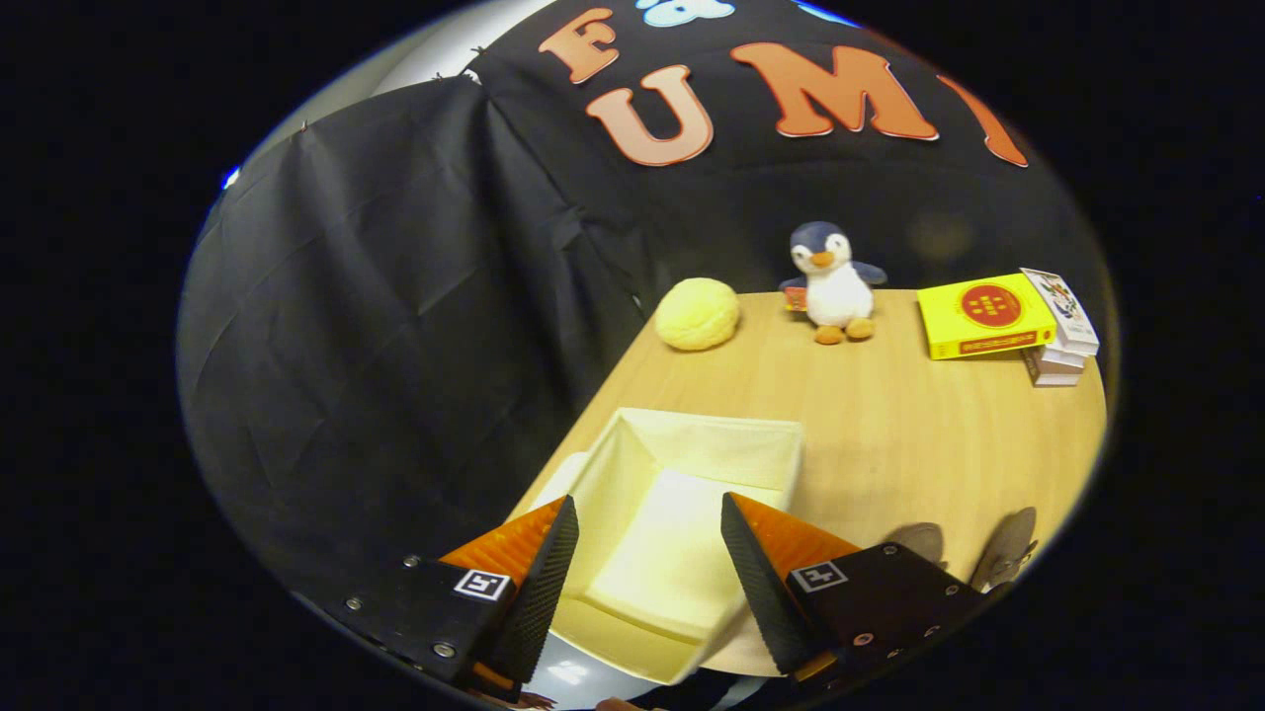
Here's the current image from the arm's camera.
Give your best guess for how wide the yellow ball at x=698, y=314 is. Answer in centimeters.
About 15.7 cm across.

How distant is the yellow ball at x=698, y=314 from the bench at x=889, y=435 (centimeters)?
Close to 39.4 cm.

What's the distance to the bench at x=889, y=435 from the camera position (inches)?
Maybe 12.7 in.

